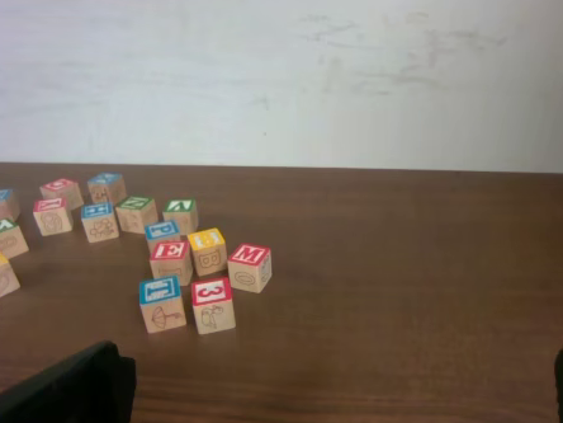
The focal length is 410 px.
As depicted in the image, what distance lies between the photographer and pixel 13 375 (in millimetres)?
312

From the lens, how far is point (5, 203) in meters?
0.502

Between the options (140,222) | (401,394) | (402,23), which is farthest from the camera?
(402,23)

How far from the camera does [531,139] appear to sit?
1.886 ft

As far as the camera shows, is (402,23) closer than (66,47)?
Yes

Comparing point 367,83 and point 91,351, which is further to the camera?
point 367,83

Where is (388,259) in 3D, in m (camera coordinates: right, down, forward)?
(0.112, 0.050, 0.418)

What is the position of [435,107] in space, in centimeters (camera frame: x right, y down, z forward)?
(22.1, -14.9, 57.1)

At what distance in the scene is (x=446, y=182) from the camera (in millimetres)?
578

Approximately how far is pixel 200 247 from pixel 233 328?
3.56 inches

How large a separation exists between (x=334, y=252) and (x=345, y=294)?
0.070 metres

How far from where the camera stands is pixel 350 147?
0.616m

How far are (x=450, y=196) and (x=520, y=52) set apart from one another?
0.213 m

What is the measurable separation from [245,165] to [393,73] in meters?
0.259

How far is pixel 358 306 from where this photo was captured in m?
0.357

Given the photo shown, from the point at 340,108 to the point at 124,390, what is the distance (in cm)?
54.1

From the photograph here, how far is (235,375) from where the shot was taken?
30.1cm

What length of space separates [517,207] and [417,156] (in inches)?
6.47

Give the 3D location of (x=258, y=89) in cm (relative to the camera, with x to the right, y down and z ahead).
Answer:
(-3.1, -17.2, 58.8)

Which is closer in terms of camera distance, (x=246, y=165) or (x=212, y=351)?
(x=212, y=351)

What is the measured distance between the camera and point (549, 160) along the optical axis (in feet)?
1.928

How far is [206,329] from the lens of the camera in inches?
13.30

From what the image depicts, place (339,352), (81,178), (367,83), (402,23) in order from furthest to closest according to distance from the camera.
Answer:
1. (81,178)
2. (367,83)
3. (402,23)
4. (339,352)
